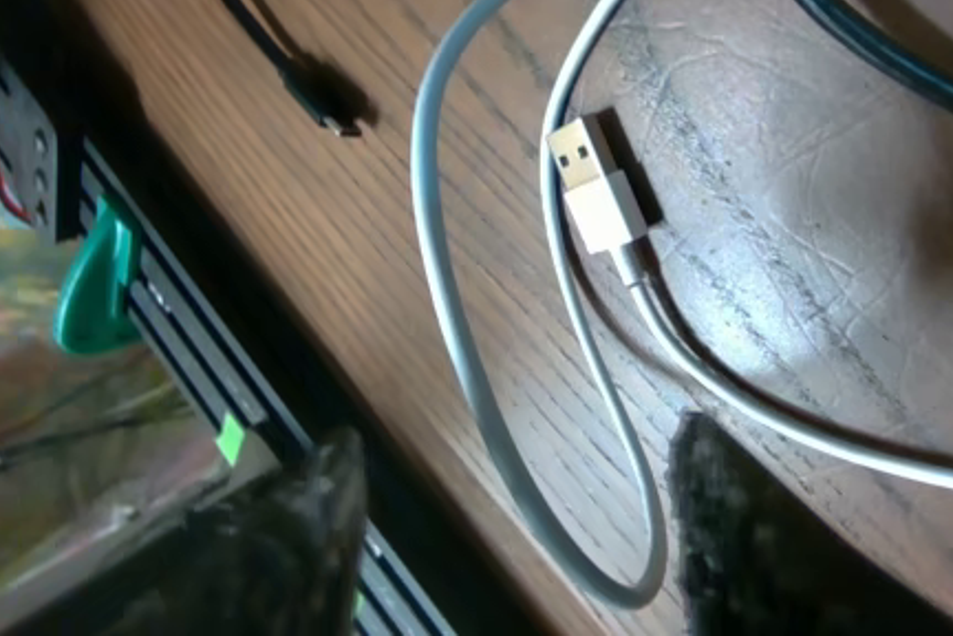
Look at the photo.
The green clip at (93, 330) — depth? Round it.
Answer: 0.28 m.
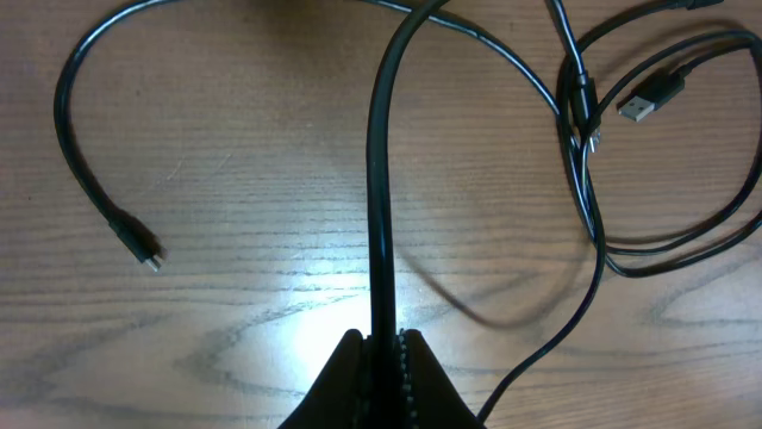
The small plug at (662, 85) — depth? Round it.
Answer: 0.22 m.
